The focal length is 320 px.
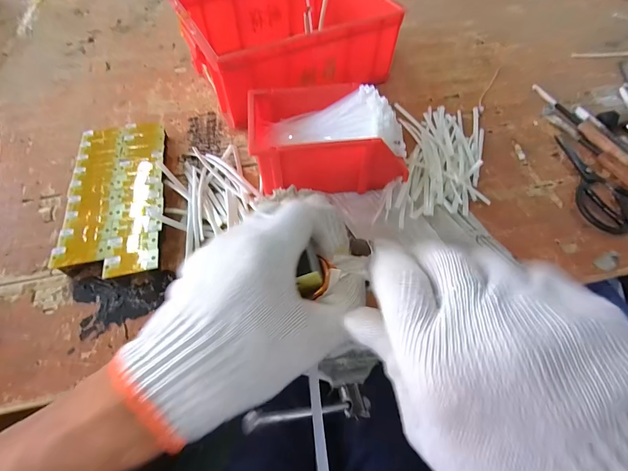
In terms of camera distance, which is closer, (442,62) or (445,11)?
(442,62)

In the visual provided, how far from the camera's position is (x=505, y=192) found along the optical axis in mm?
563

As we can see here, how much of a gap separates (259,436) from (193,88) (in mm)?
717

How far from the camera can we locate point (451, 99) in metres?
0.726

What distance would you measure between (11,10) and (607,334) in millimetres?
1519

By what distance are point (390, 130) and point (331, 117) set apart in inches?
4.02

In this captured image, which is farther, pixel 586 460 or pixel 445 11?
pixel 445 11

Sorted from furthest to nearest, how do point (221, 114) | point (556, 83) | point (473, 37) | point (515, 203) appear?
point (473, 37) > point (556, 83) > point (221, 114) > point (515, 203)

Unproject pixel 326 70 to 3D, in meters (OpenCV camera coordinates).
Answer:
(0.025, -0.340, 0.660)

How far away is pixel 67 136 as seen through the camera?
63.3 centimetres

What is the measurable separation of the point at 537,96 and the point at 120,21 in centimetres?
112.3

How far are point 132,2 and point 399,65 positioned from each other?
841mm

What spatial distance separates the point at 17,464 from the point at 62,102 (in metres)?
0.798

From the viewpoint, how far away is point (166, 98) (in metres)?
0.718

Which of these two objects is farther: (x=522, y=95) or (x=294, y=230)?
(x=522, y=95)

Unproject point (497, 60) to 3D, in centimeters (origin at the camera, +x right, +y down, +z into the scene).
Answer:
(47.3, -45.1, 82.4)

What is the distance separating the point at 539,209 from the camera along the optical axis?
0.544 m

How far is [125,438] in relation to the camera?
0.137 metres

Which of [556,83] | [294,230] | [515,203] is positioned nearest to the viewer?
[294,230]

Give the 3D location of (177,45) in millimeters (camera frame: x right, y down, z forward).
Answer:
(-367, -508, 856)

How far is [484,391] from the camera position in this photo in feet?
0.406

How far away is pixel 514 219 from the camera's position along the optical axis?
52.7 cm

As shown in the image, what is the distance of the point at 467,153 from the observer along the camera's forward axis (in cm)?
60.2
